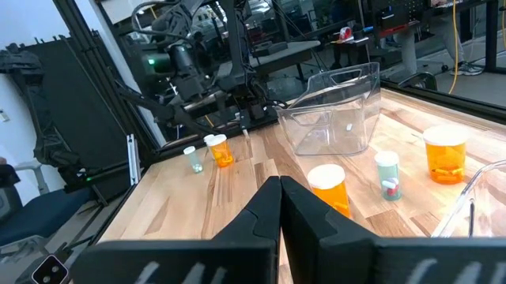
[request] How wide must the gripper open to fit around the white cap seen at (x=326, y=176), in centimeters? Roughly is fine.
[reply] It measures about 4 centimeters.
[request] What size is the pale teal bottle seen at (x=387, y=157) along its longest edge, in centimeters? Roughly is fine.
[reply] Roughly 7 centimeters.
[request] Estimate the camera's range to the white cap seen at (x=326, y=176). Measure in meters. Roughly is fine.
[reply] The camera is 0.32 meters from the white cap seen at (x=326, y=176).
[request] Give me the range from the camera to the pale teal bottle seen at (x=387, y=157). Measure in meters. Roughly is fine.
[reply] Depth: 0.32 meters.
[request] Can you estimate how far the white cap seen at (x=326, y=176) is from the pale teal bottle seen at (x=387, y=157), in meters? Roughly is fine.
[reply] Straight line: 0.08 meters.
